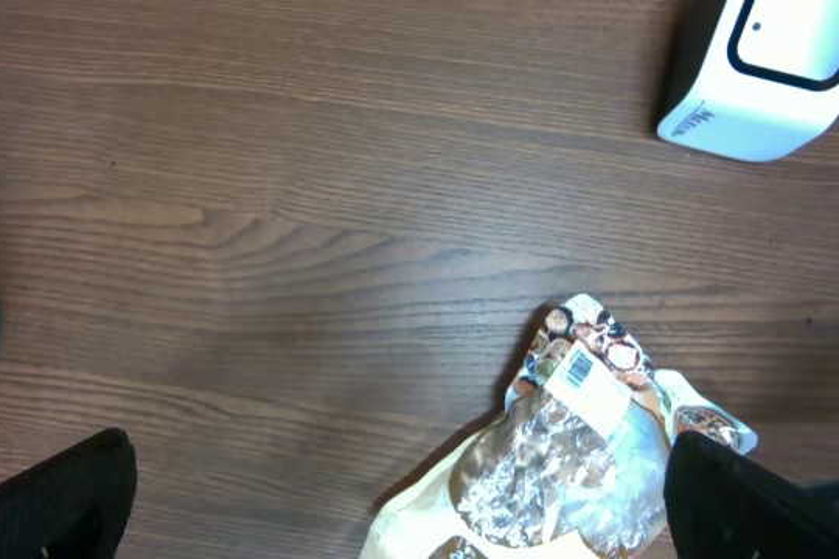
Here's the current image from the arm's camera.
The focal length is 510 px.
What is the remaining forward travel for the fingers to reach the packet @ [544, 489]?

15.1 centimeters.

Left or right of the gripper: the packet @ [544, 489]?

Right.

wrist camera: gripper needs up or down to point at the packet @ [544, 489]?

Down.

